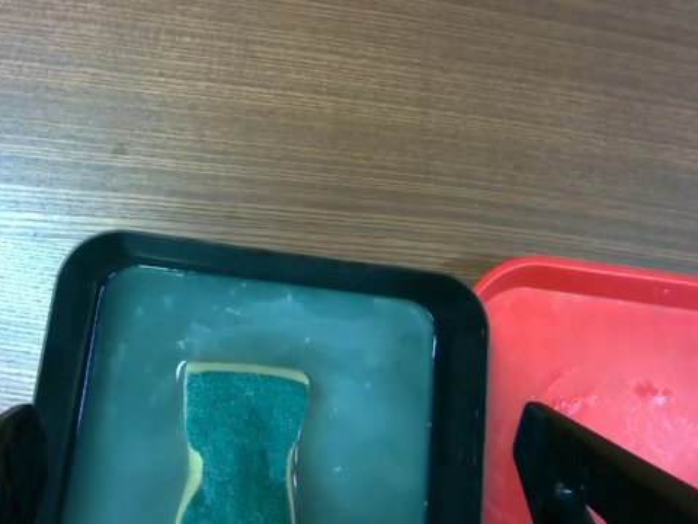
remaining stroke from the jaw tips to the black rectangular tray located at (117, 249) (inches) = 5
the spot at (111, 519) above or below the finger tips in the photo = below
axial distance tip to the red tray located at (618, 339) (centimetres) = 14
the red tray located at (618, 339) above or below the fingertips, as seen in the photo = above
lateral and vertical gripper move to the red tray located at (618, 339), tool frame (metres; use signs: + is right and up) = (0.18, -0.08)
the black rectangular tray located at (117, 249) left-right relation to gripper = left
